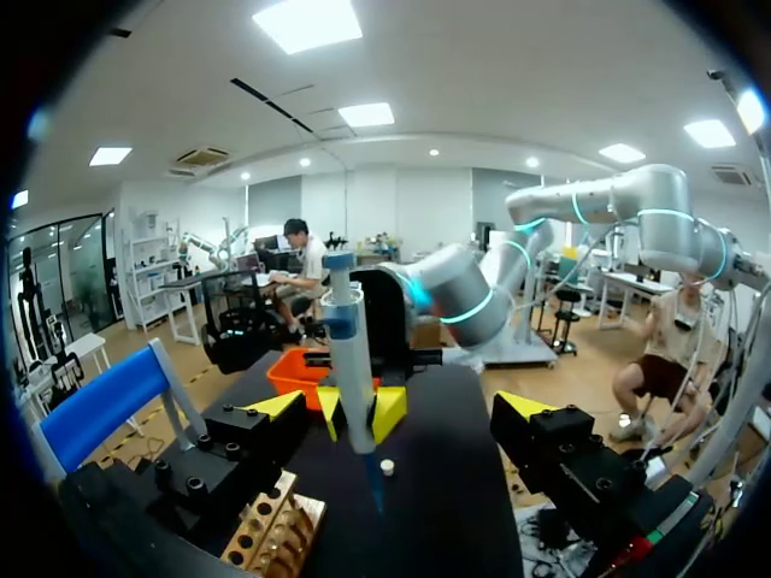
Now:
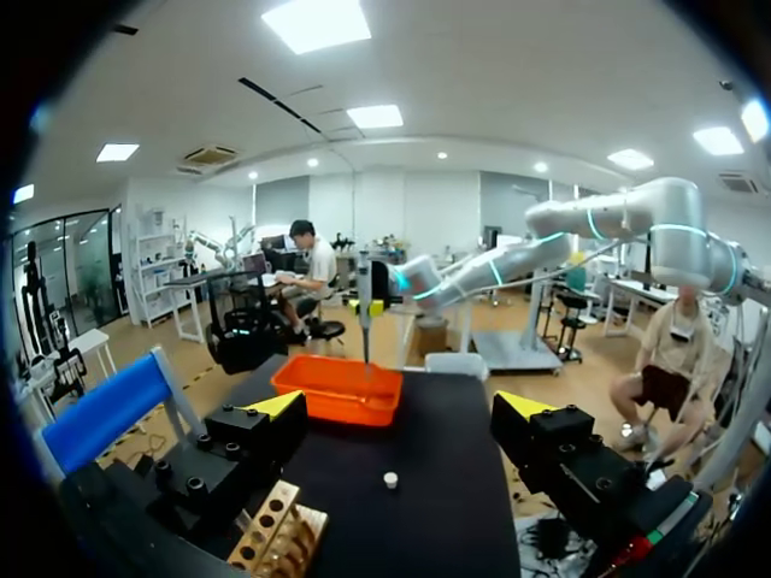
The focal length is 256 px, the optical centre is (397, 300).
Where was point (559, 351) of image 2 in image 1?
[554, 344]
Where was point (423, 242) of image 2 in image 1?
[416, 239]
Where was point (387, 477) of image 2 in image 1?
[383, 464]
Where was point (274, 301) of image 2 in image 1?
[268, 301]
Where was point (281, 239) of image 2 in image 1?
[274, 239]
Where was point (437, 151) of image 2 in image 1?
[429, 148]
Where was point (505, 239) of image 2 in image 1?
[498, 234]
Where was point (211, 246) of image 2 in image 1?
[205, 247]
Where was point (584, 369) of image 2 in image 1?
[579, 361]
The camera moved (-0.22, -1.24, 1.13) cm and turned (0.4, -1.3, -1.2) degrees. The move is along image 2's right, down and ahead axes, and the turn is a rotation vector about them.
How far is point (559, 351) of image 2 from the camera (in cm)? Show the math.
Same point in image 1: (554, 344)
Lens distortion: too large to triangulate
Depth by eye ≈ 214.5 cm
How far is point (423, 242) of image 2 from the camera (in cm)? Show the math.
Same point in image 1: (416, 239)
Lens distortion: small
Without the rotation = (416, 239) rotated by (-0.4, 1.3, 1.2) degrees = (423, 241)
Shift in y = 241 − 242 = -1 px, too small to triangulate
Depth by eye ≈ 510.4 cm
